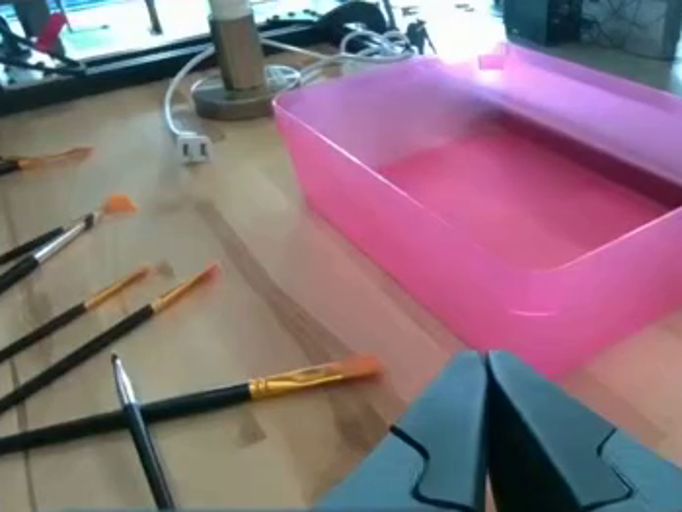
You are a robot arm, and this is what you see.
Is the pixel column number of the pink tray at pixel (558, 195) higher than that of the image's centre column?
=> Yes
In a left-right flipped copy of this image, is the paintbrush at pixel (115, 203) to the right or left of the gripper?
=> Right
